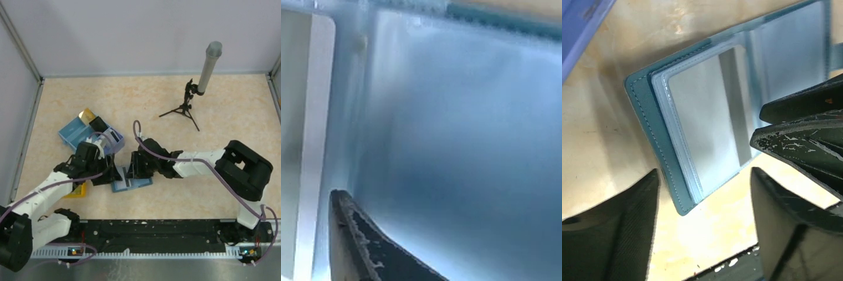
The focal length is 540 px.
Q1. For the log: distance between the silvery card at pixel column 300, row 122 and pixel column 396, row 231? Tell me briefly.
A1. 3.8 centimeters or so.

Q2. From where this photo was taken, how far away is the silvery card at pixel column 300, row 122? Tell me briefly.
A2. It's roughly 14.3 centimeters from the lens.

Q3. the depth at pixel column 315, row 112? Tell me briefly.
A3. Maybe 14.0 centimeters.

Q4. Identify the one closer to the camera: pixel column 285, row 256 or pixel column 369, row 233. Tell me briefly.
A4. The nearer one is pixel column 369, row 233.

Q5. Find the depth of pixel column 497, row 75. Tell me briefly.
A5. About 11.9 centimeters.

Q6. What's the distance between pixel column 497, row 75 and pixel column 315, row 112? Tell me briefly.
A6. Looks like 4.9 centimeters.

Q7. what depth is pixel column 311, row 147 at
Tell me briefly.
A7. I'd estimate 14.5 centimeters.

Q8. In this picture, how far from the camera is pixel column 396, row 231? Tell me briefly.
A8. I'd estimate 14.0 centimeters.

